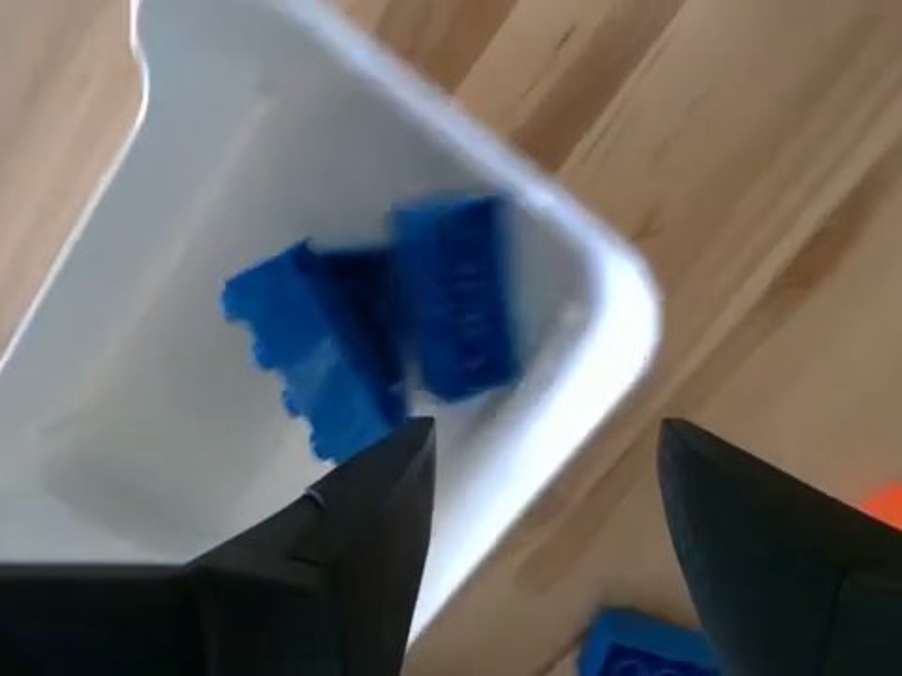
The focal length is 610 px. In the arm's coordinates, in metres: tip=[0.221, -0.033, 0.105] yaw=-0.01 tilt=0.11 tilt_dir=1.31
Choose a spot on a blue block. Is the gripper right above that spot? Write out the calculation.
Blue block: pixel (451, 245)
Where the gripper would land: (520, 320)
Gap right in the picture ≈ -0.022 m
Gap up in the picture ≈ 0.030 m
Picture right, in the arm's axes = (cos(yaw), sin(yaw)) = (cos(-0.01), sin(-0.01)) = (1.000, -0.010)
Picture up, in the arm's axes = (-sin(yaw), cos(yaw)) = (0.010, 1.000)
Move = gap right × picture right + gap up × picture up = -0.022 × (1.000, -0.010) + 0.030 × (0.010, 1.000) = (-0.022, 0.030) m
Goal = tip + move = (0.221, -0.033) + (-0.022, 0.030) = (0.199, -0.003) m
Distance to move = √((-0.022)² + 0.030²) = 0.037 m
Lined up (within 0.02 m)? 0.037 ≥ 0.02, so no
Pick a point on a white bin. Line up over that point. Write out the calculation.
White bin: pixel (123, 453)
Where the gripper would land: (520, 320)
Gap right in the picture ≈ -0.153 m
Gap up in the picture ≈ -0.053 m
Picture right, in the arm's axes = (cos(yaw), sin(yaw)) = (cos(-0.01), sin(-0.01)) = (1.000, -0.010)
Picture up, in the arm's axes = (-sin(yaw), cos(yaw)) = (0.010, 1.000)
Move = gap right × picture right + gap up × picture up = -0.153 × (1.000, -0.010) + (-0.053) × (0.010, 1.000) = (-0.154, -0.051) m
Goal = tip + move = (0.221, -0.033) + (-0.154, -0.051) = (0.067, -0.084) m
Distance to move = √((-0.154)² + (-0.051)²) = 0.162 m
Already lined up (within 0.02 m)? 0.162 ≥ 0.02, so no
